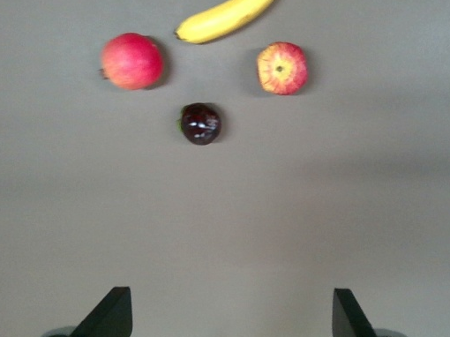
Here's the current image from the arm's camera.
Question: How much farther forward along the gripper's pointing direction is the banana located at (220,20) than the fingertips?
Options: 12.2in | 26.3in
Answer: 12.2in

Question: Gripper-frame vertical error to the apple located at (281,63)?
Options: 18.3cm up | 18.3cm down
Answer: 18.3cm up

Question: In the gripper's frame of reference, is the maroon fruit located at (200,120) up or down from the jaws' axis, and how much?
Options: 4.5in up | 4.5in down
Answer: 4.5in up

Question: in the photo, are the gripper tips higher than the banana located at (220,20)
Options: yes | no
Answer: no

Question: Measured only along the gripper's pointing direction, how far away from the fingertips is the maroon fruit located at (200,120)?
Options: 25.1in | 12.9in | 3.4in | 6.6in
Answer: 12.9in

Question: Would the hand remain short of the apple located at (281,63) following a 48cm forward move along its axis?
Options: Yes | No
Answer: No

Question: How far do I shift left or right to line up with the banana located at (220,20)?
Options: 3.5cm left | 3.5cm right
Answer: 3.5cm left

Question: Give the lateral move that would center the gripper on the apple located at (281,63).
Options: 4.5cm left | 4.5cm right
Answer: 4.5cm right

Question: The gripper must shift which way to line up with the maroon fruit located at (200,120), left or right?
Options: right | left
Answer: left

